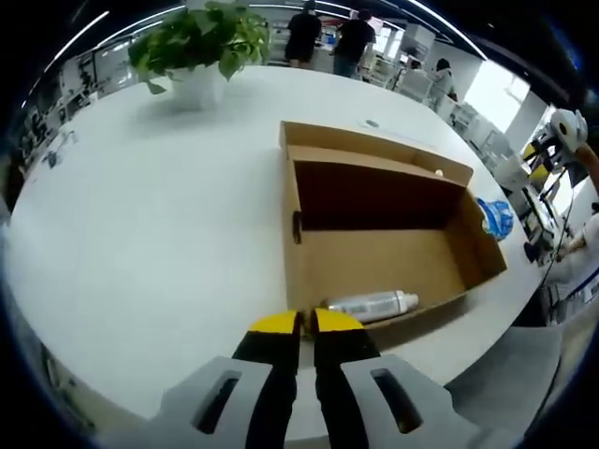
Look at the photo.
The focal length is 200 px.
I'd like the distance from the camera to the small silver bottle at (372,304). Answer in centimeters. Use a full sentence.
From where the picture was taken, the small silver bottle at (372,304) is about 17.8 centimeters away.
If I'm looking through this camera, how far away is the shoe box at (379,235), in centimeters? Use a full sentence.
The z-distance from the camera to the shoe box at (379,235) is 26.4 centimeters.
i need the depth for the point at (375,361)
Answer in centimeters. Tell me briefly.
The point at (375,361) sits 5.8 centimeters from the camera.
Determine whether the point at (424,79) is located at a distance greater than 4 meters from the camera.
no
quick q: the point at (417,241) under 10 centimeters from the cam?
no
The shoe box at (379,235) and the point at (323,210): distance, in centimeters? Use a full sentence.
The real-world distance between the shoe box at (379,235) and the point at (323,210) is approximately 9.0 centimeters.
